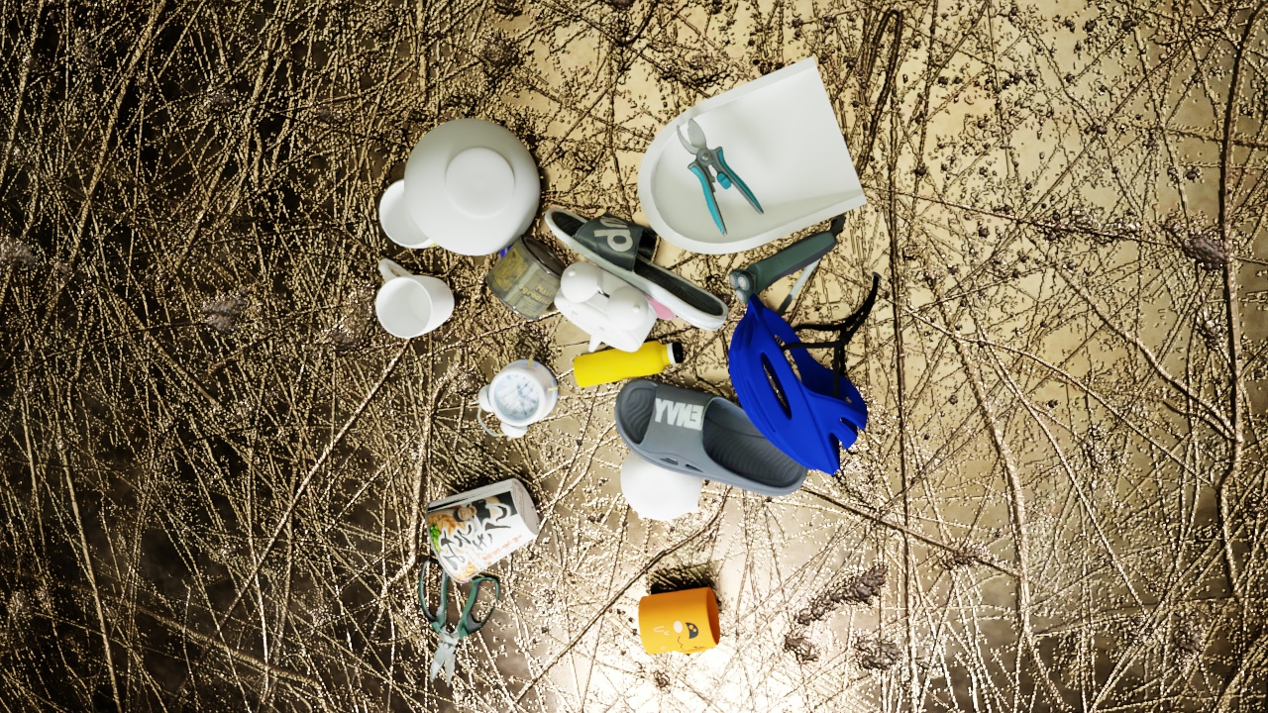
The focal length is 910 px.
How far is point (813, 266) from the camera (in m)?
1.150
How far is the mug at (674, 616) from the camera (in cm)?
124.8
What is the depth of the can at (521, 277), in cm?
119.6
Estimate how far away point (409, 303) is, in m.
1.197
